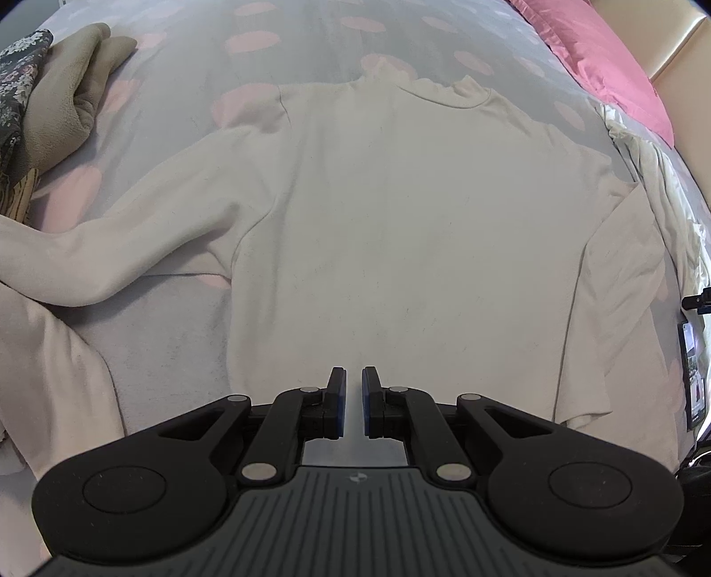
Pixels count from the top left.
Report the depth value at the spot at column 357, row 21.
389 millimeters.
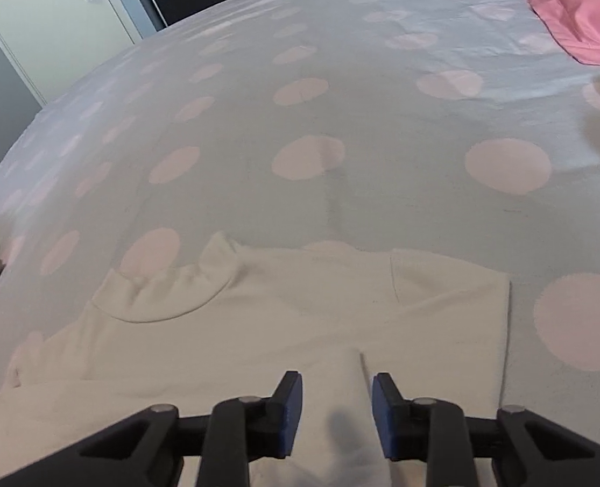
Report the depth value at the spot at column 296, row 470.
194 millimeters.
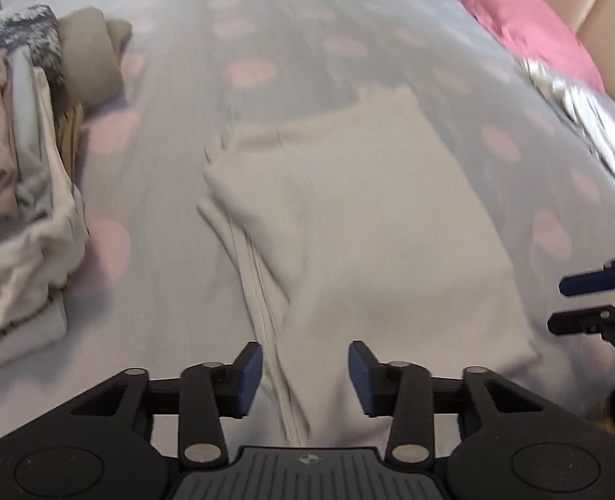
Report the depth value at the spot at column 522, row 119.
497 millimeters.
